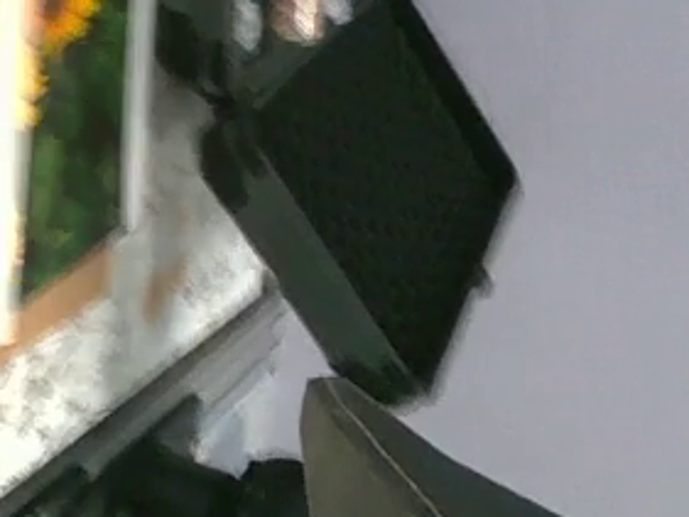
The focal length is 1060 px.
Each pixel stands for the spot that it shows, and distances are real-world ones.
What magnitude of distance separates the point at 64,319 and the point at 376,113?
0.324 m

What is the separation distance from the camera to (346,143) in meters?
0.744

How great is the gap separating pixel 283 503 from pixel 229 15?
0.309 meters

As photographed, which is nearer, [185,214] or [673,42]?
[185,214]

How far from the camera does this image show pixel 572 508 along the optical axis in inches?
39.24

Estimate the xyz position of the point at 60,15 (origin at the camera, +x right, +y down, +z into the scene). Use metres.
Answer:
(-0.134, -0.115, 0.483)

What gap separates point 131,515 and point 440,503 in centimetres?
63.8

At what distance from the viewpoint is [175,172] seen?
66.9cm

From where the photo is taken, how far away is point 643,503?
97.7 cm

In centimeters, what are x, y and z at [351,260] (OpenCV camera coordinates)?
(0.2, 0.2, 69.5)

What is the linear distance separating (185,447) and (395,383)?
0.207 metres

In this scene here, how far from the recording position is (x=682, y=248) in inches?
35.68

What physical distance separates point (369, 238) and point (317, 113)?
91mm

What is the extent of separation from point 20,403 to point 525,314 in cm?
52.4

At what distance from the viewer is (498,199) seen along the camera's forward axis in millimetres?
885

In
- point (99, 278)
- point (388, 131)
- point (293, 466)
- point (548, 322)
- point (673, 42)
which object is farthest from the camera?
point (548, 322)

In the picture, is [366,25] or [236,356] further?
[236,356]

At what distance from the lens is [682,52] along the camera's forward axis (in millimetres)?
864

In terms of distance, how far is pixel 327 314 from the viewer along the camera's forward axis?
0.640 metres

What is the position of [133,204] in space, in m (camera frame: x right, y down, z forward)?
(-0.126, -0.032, 0.616)

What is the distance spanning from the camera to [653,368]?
37.04 inches

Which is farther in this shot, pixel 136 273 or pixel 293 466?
pixel 293 466

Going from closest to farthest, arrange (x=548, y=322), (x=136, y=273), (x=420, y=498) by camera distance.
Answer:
(x=420, y=498), (x=136, y=273), (x=548, y=322)
